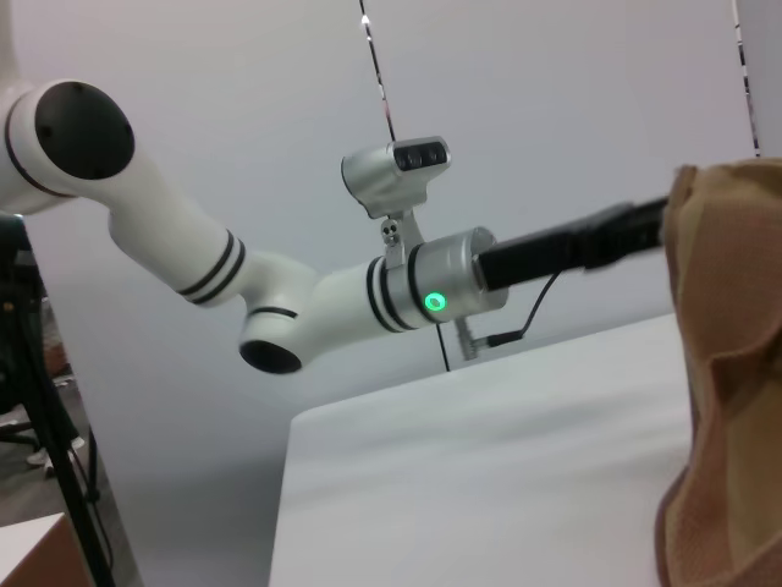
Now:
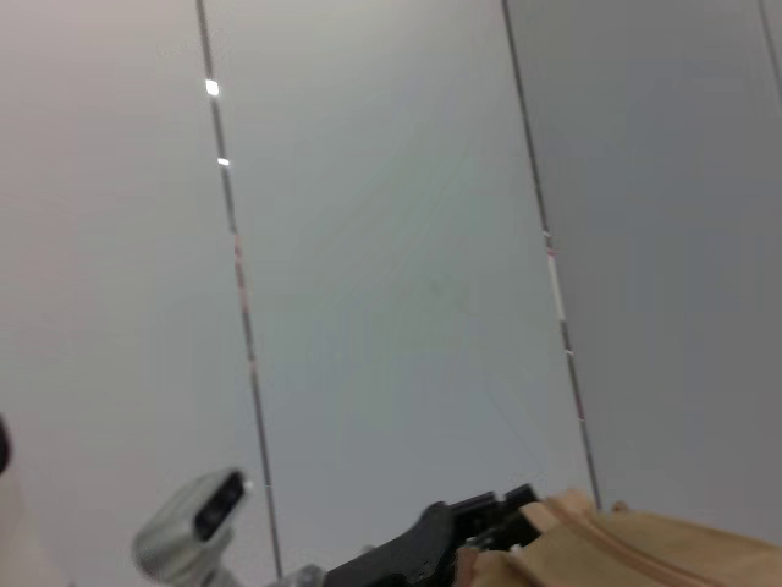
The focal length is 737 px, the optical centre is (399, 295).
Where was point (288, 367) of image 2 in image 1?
[412, 69]
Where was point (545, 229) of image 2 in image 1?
out of view
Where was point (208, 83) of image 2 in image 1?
out of view
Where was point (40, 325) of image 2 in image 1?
[157, 47]
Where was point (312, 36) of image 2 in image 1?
out of view
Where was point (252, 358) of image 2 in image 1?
[373, 63]
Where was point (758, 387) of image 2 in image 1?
out of view
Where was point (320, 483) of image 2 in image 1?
[458, 189]
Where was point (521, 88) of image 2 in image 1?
out of view
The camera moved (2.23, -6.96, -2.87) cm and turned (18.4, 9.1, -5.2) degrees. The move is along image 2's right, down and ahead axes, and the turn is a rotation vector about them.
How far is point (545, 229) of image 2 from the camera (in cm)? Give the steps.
Match in image 1: out of view, so can't triangulate
Depth ≈ 102.6 cm
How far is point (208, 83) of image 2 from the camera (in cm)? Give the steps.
Match in image 1: out of view, so can't triangulate
Depth ≈ 91.8 cm
